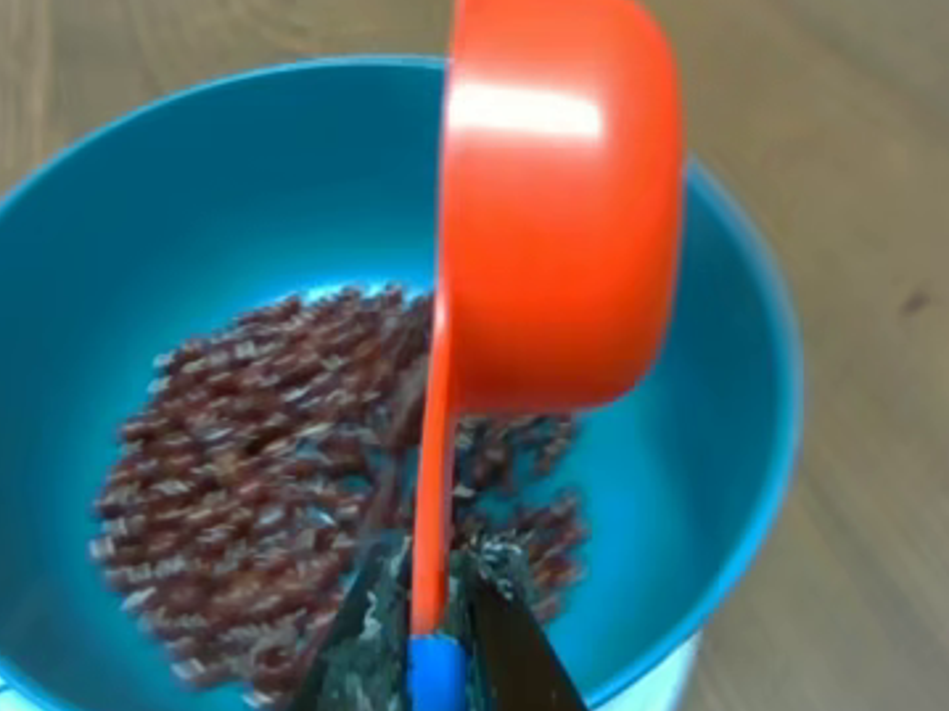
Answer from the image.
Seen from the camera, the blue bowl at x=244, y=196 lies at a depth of 9.1 inches.
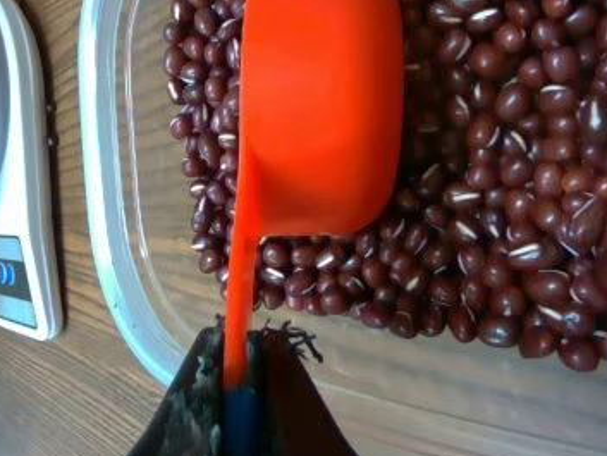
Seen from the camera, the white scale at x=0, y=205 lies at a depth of 13.1 inches.
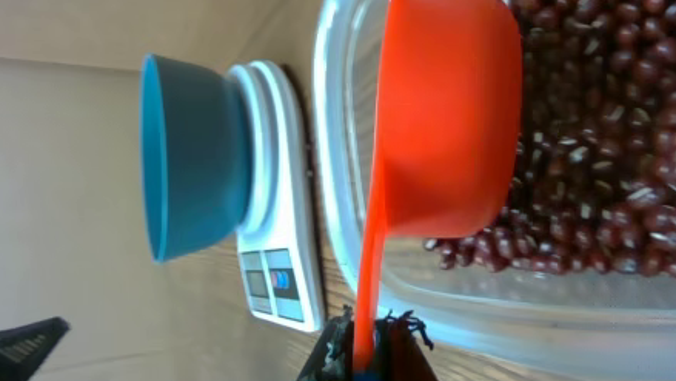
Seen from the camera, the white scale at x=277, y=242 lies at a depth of 15.1 inches.
